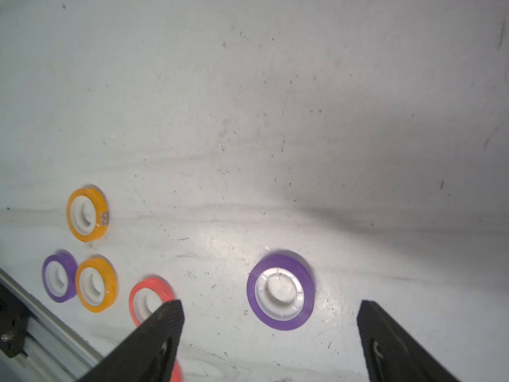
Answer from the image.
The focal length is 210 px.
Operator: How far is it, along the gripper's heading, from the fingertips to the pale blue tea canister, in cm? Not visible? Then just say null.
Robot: null
